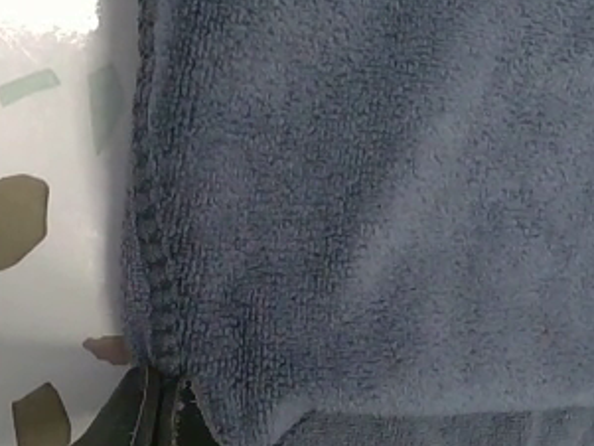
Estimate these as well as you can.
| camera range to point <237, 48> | 5.5 inches. |
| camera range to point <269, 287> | 6.0 inches. |
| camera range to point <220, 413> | 6.1 inches. |
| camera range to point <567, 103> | 7.1 inches. |
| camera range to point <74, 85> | 5.2 inches. |
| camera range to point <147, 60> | 5.3 inches. |
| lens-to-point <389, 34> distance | 6.0 inches. |
